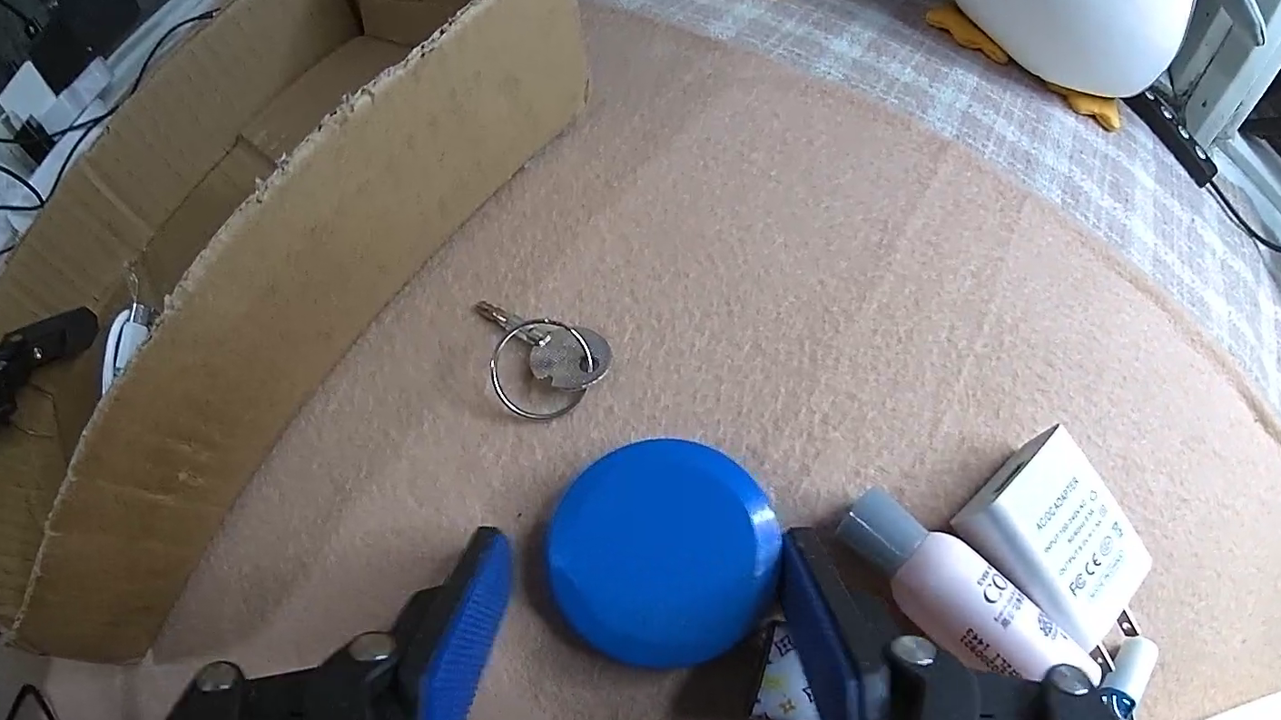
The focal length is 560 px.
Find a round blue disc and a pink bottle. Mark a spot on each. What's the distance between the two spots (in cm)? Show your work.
Round blue disc: pixel (661, 540), depth ≈ 11.0 cm
Pink bottle: pixel (948, 589), depth ≈ 9.6 cm
Gap in the image plane ≈ 5.9 cm
Depth gap = 11.0 - 9.6 = 1.4 cm
Straight-line distance = sqrt(gap in the image plane^2 + depth gap^2) = sqrt(5.9^2 + 1.4^2) = 6.1 cm
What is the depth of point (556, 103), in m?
0.157
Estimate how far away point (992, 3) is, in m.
0.159
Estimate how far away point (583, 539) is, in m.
0.113
